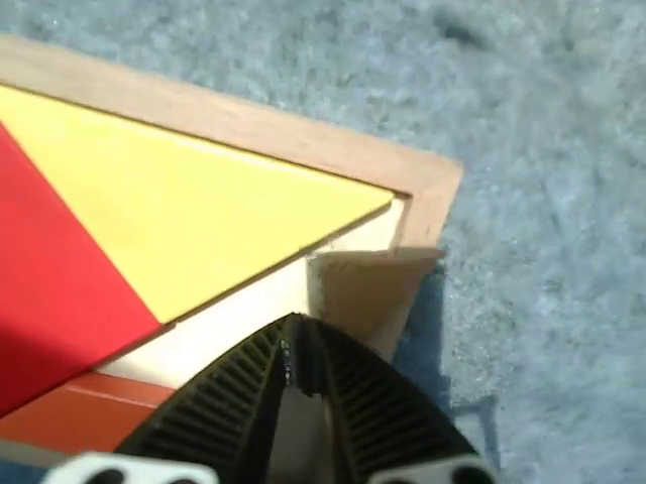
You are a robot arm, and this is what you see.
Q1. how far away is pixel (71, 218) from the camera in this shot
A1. Looks like 11.0 cm.

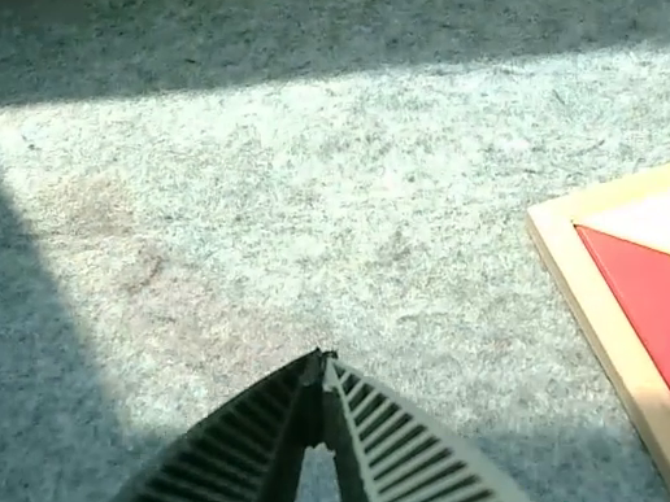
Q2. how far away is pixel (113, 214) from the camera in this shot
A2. Looks like 22.5 cm.

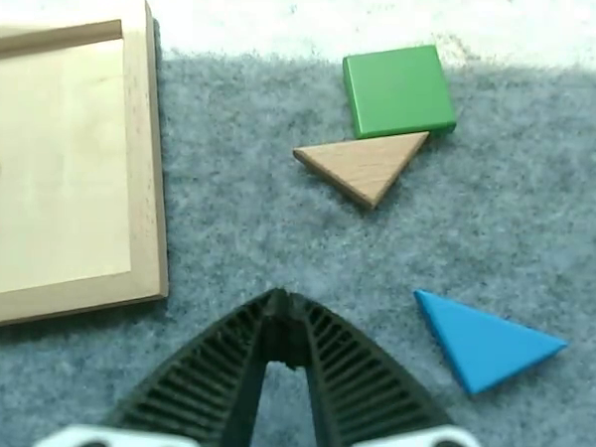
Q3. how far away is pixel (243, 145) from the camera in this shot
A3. Looks like 16.9 cm.

